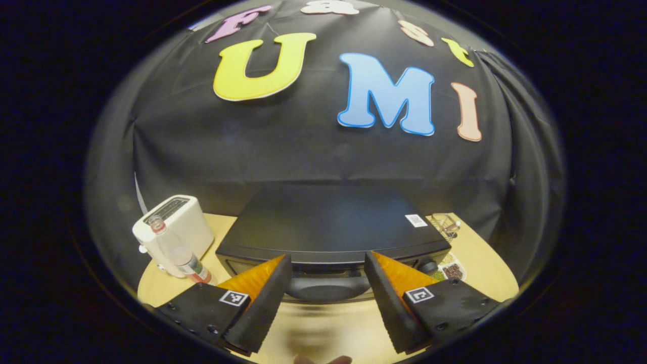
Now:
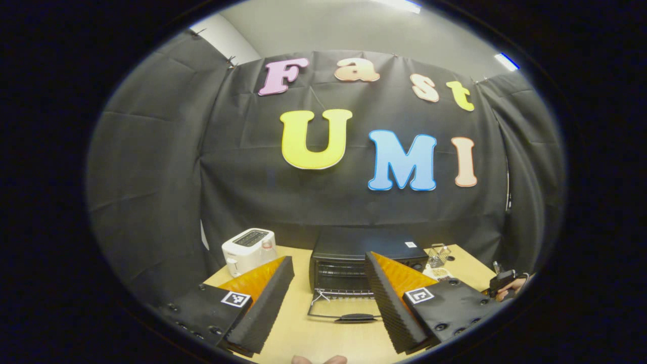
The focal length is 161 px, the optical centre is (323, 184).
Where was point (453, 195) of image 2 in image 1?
[455, 148]
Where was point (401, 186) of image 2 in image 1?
[388, 124]
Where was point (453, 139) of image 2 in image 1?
[453, 84]
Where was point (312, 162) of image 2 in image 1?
[251, 89]
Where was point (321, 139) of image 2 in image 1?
[267, 64]
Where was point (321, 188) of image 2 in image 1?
[263, 127]
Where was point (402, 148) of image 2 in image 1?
[388, 77]
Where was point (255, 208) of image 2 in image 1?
[183, 167]
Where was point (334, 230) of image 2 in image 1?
[278, 191]
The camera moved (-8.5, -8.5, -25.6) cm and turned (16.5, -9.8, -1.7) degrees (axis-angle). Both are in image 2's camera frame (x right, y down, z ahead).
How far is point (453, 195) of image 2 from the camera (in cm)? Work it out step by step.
Match in image 1: (455, 148)
Lens distortion: too large to triangulate
Depth ≈ 66.9 cm
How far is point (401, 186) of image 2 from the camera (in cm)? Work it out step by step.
Match in image 1: (388, 124)
Lens distortion: too large to triangulate
Depth ≈ 71.9 cm
